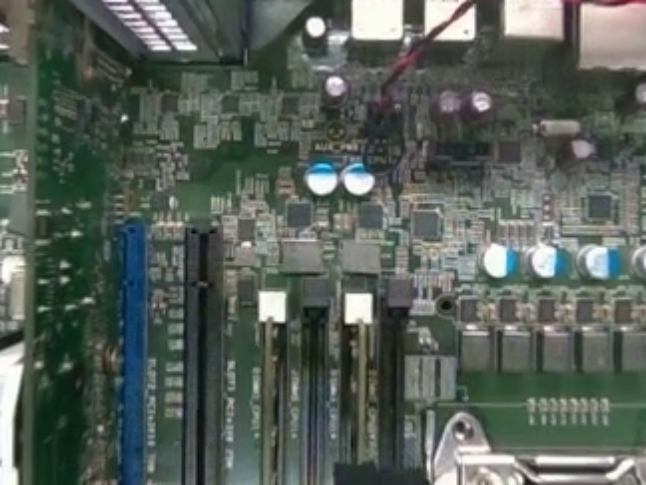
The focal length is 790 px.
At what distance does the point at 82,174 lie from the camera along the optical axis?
16.1 centimetres

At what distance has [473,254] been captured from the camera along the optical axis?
0.683ft

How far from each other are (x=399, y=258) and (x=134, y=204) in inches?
2.79

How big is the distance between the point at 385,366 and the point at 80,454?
79 mm

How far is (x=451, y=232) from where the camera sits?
20.8 centimetres

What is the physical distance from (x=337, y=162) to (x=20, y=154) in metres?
0.084

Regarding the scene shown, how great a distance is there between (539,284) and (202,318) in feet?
0.290

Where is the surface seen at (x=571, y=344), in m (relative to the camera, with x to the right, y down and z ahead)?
(0.065, 0.026, 0.207)

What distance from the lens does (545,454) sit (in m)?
0.206

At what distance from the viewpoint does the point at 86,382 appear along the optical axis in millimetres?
167

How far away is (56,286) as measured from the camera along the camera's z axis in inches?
5.82

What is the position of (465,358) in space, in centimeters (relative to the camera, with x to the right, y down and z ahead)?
(3.7, 3.0, 20.6)

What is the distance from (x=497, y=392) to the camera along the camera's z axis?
0.209m

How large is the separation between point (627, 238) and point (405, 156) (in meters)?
0.062

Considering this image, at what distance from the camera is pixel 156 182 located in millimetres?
208

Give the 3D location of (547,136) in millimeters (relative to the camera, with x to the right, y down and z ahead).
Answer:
(59, -28, 207)

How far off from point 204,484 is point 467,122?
116 millimetres

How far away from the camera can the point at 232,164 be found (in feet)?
0.681
